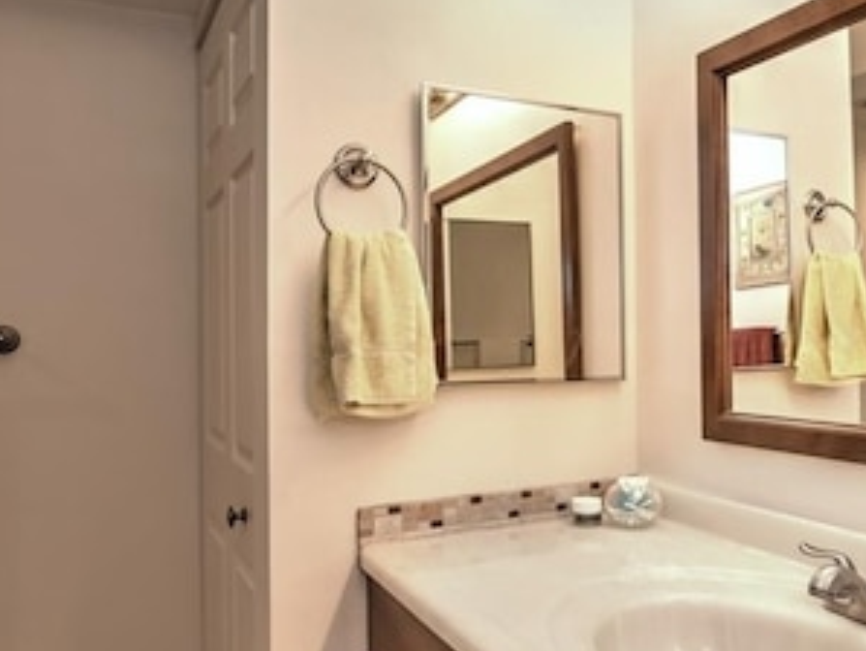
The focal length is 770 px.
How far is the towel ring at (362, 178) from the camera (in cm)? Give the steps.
Edge pixels: (312, 200), (408, 200)
Real size ≈ 16.1 cm
Size in the image = 408 - 312 = 96 px
Depth = focal length * real size / size in the image = 770 * 16.1 / 96 = 129.1 cm
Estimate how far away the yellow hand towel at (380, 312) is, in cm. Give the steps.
Edge pixels: (369, 231), (387, 418)
Real size ≈ 30.0 cm
Size in the image = sqrt((387 - 369)^2 + (418 - 231)^2) = 188 px
Depth = focal length * real size / size in the image = 770 * 30.0 / 188 = 122.9 cm
